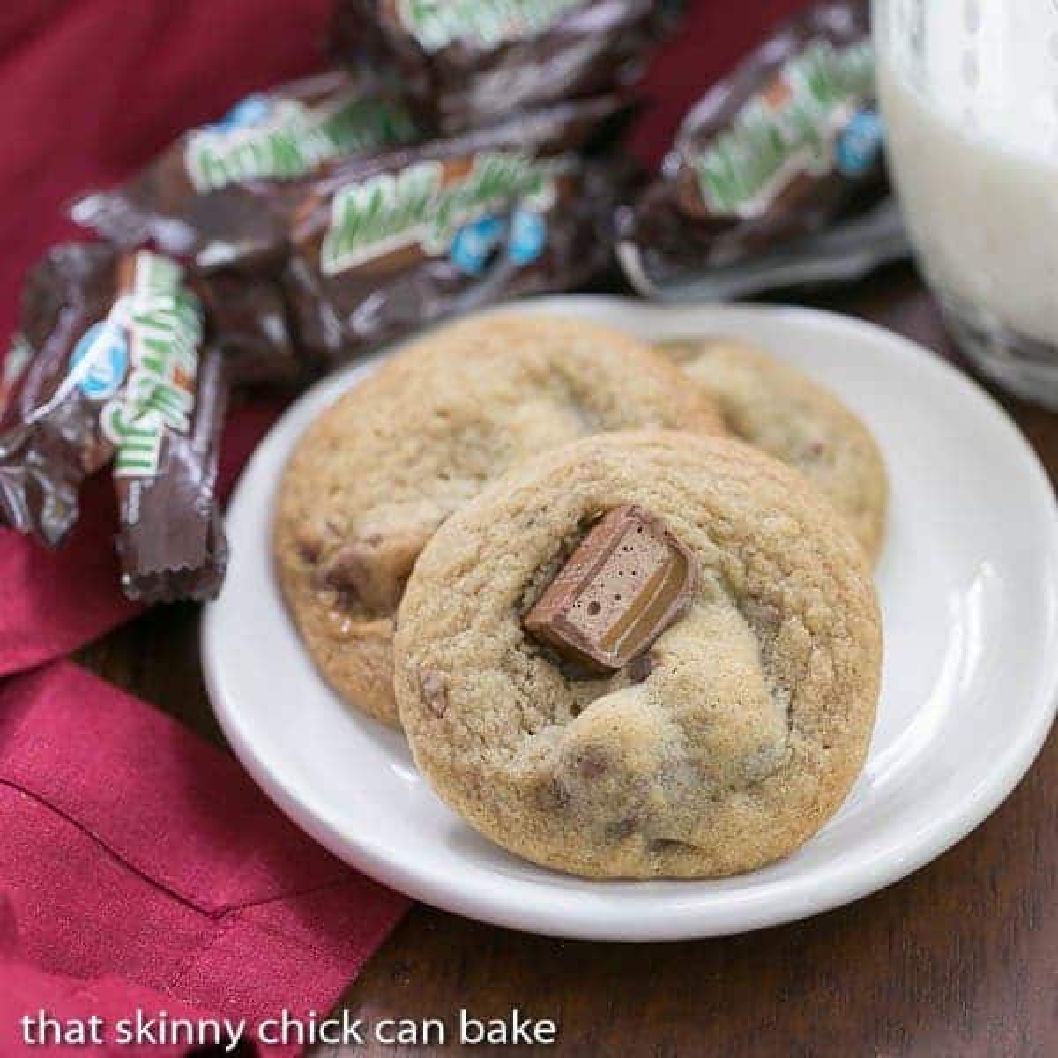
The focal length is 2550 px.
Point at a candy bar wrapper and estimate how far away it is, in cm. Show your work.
Pixel: (244, 173)
Opposite edges: (113, 240), (392, 99)
Size in the image = √((392 − 113)² + (240 − 99)²) = 313 px
True size ≈ 5.9 cm
Depth = focal length × true size ÷ size in the image = 2550 × 5.9 ÷ 313 = 48.1 cm
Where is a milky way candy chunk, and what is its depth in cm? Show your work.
Pixel: (616, 591)
Opposite edges: (556, 649), (672, 535)
Size in the image = √((672 − 556)² + (649 − 535)²) = 163 px
True size ≈ 2.5 cm
Depth = focal length × true size ÷ size in the image = 2550 × 2.5 ÷ 163 = 39.1 cm
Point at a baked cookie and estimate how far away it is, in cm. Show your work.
Pixel: (660, 697)
Opposite edges: (399, 669), (879, 651)
Size in the image = √((879 − 399)² + (669 − 651)²) = 480 px
True size ≈ 7.3 cm
Depth = focal length × true size ÷ size in the image = 2550 × 7.3 ÷ 480 = 38.8 cm
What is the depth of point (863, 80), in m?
0.51
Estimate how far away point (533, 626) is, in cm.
39.0
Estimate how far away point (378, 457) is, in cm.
43.3
